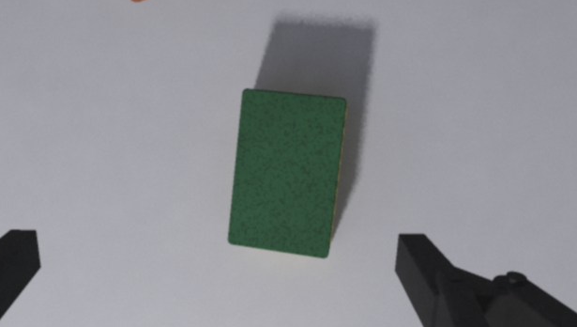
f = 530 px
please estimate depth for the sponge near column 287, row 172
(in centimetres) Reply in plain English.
Looks like 37.8 cm.

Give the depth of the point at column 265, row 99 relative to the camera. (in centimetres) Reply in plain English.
About 37.5 cm.

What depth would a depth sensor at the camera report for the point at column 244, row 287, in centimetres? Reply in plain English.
It's about 42.6 cm away.

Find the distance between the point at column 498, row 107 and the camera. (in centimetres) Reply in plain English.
About 39.1 cm.

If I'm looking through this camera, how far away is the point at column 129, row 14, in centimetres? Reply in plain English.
That's 42.0 cm.

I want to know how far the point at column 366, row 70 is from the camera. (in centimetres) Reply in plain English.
Roughly 40.0 cm.

